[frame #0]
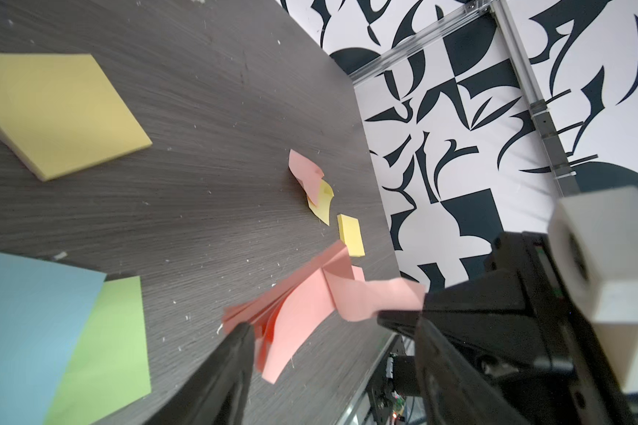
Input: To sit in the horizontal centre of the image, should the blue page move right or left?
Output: right
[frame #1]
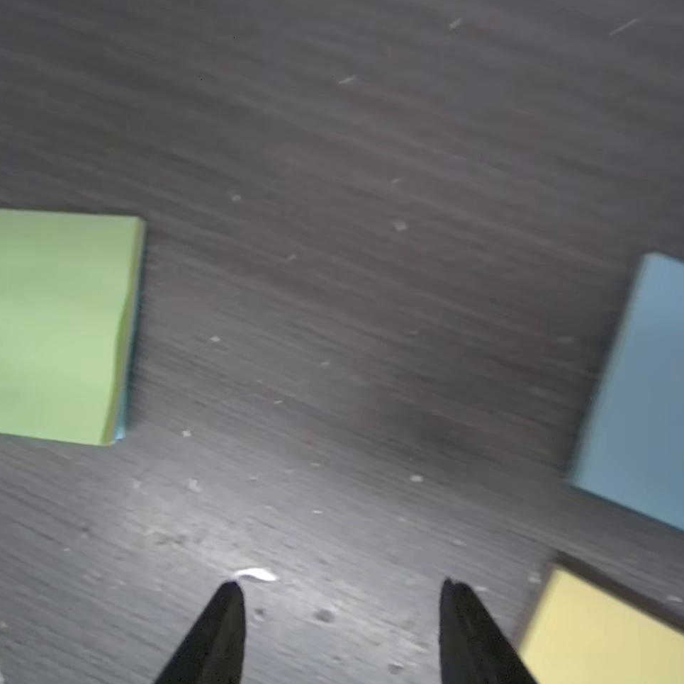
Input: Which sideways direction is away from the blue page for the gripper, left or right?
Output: left
